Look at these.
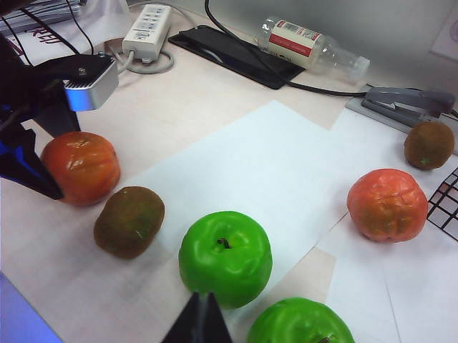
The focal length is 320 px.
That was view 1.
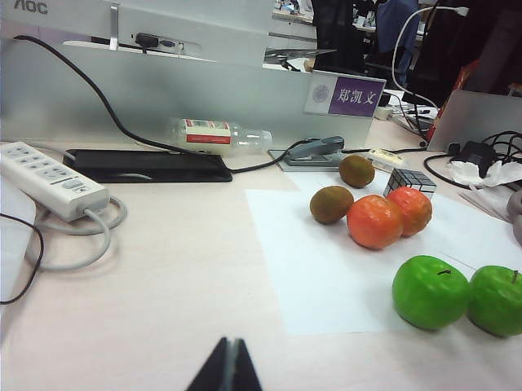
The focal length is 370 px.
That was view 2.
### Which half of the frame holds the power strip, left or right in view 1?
Left.

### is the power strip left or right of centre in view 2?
Left.

